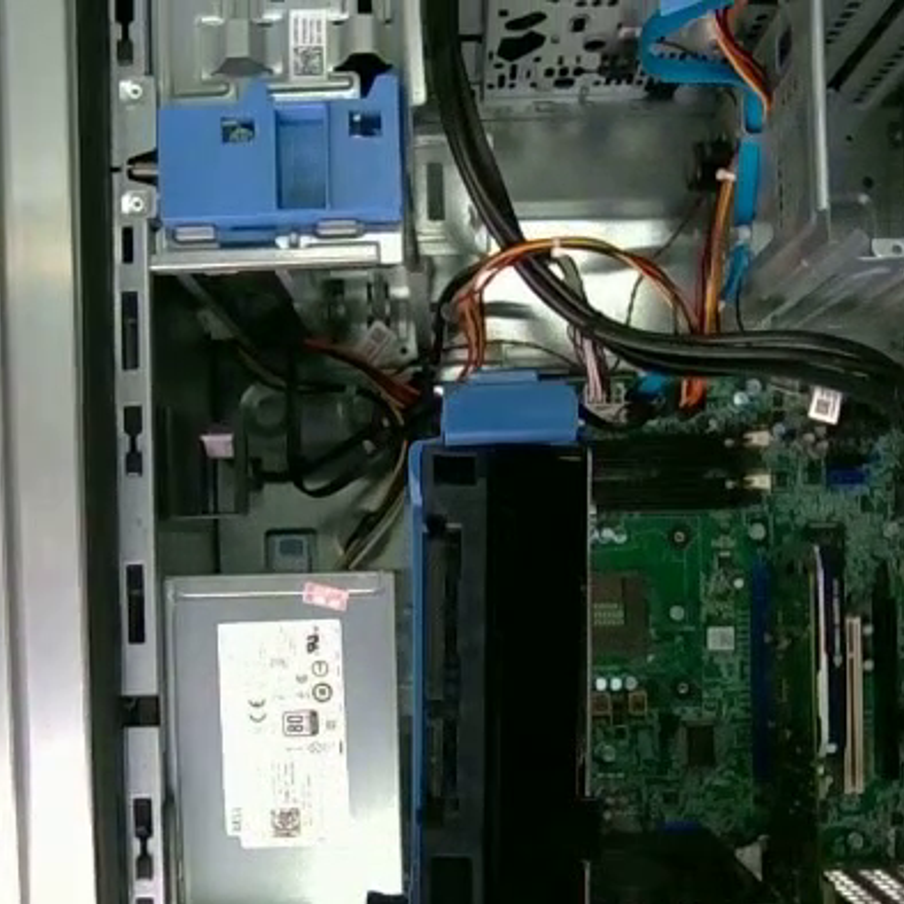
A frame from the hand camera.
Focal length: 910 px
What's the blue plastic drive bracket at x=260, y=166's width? approx. 4.5 cm
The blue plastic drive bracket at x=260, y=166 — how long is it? approx. 8.1 cm
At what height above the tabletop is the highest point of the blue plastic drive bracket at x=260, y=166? approx. 17.1 cm
